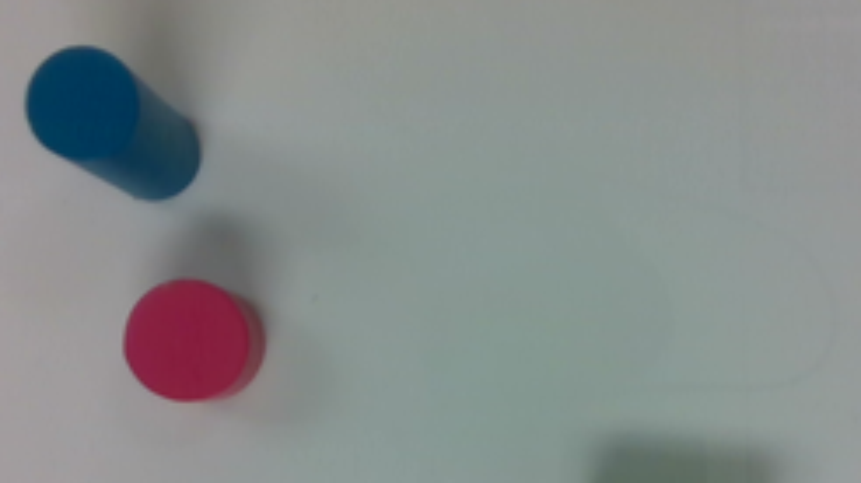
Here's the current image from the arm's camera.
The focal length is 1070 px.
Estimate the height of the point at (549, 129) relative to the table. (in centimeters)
0.0 centimeters
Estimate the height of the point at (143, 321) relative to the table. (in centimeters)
2.5 centimeters
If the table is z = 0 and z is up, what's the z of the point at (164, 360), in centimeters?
2.4 centimeters
